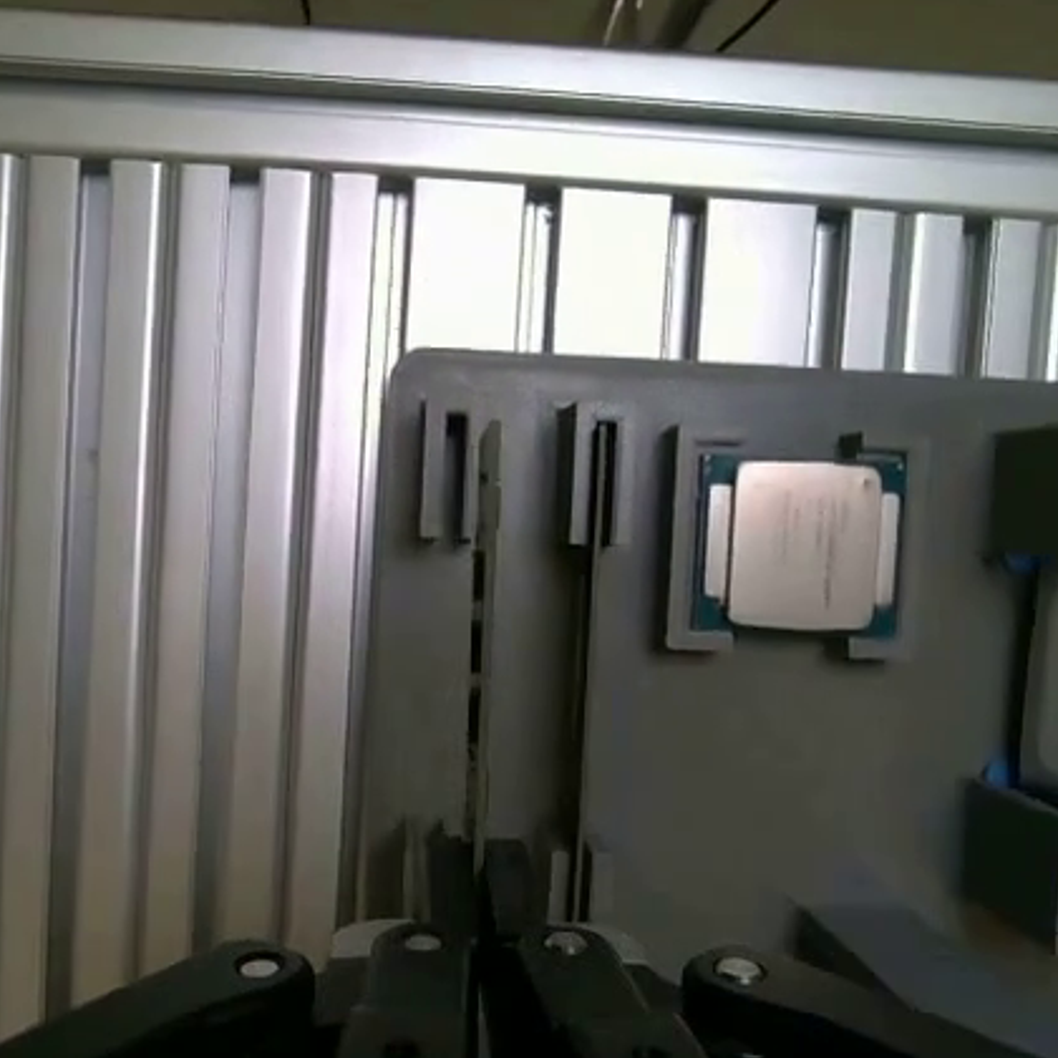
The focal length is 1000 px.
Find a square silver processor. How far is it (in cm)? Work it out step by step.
Position in the image: (807, 517)
Edge pixels: (800, 628), (808, 462)
Span in pixels = √((808 − 800)² + (628 − 462)²) = 166 px
Real span ≈ 4.2 cm
Depth = focal length × real span / span in pixels = 1000 × 4.2 / 166 = 25.3 cm
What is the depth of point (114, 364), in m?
0.265
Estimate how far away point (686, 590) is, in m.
0.252
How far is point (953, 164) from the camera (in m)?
0.267
